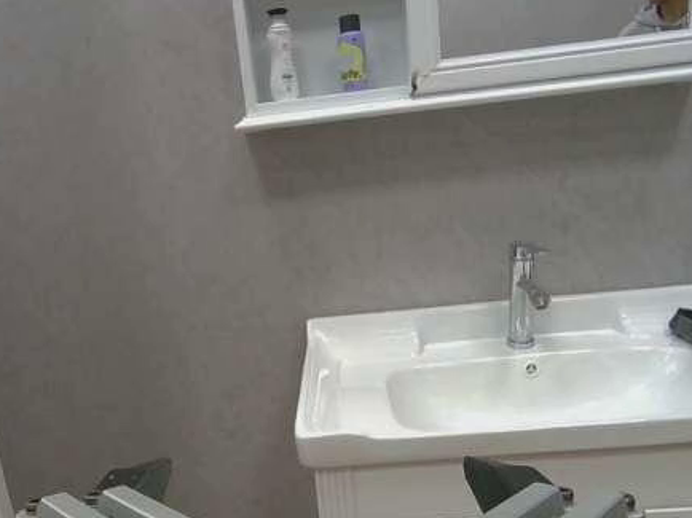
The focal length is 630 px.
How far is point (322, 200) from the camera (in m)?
1.18
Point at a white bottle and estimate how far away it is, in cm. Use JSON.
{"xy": [281, 54], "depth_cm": 104.3}
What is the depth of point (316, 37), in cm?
110.3
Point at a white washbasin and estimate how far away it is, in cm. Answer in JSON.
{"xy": [332, 437], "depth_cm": 80.8}
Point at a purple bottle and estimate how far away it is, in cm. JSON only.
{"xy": [351, 51], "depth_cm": 102.2}
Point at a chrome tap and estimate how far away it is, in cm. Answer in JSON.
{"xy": [519, 292], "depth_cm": 110.8}
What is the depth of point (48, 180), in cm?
120.4
